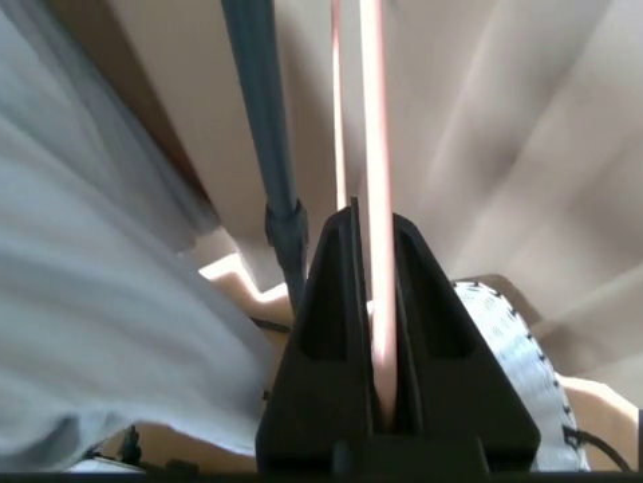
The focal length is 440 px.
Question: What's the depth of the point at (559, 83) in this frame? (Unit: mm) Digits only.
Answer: 309

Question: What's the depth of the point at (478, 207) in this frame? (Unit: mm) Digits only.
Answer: 487

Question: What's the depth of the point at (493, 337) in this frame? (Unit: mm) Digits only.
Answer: 724

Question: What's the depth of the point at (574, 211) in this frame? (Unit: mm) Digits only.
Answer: 439

